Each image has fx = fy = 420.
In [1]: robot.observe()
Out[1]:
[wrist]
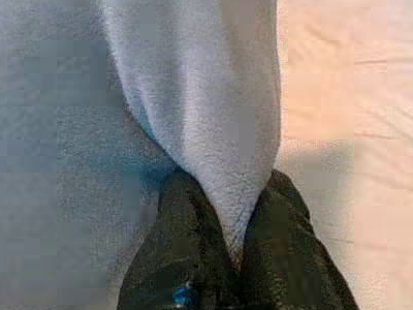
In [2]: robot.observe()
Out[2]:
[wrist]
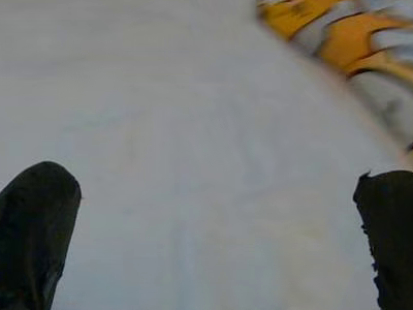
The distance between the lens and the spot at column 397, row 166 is 36.9 cm.
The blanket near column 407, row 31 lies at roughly 43.9 cm from the camera.
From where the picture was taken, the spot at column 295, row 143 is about 38.7 cm away.
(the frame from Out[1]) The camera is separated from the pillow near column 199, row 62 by 8.9 cm.
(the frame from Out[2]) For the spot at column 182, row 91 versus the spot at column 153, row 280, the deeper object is the spot at column 182, row 91.
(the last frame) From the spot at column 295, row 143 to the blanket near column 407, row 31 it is 18.0 cm.
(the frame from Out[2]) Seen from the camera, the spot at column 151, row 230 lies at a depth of 31.2 cm.
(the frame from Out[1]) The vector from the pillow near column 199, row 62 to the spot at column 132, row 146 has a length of 2.4 cm.
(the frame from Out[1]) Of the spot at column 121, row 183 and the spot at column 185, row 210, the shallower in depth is the spot at column 185, row 210.
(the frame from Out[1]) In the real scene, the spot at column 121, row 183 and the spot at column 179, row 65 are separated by 3.0 cm, point to point.
